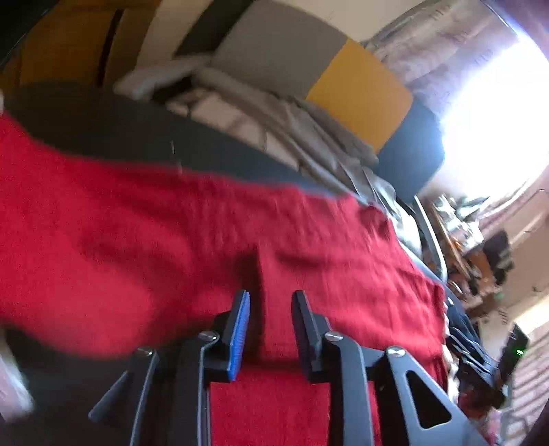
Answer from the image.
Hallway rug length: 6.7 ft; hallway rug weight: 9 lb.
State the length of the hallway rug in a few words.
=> 6.7 ft
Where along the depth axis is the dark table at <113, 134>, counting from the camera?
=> Roughly 7.2 inches.
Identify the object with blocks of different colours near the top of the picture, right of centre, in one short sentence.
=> It is a cushion with grey, yellow and dark blue sections.
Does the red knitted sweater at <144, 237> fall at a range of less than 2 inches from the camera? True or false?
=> false
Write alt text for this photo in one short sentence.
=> A robot gripper hovers over a red garment lying on a dark surface, with cushions in the background.
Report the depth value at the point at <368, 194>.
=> Roughly 25.3 inches.
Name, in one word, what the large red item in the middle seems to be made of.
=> Fabric
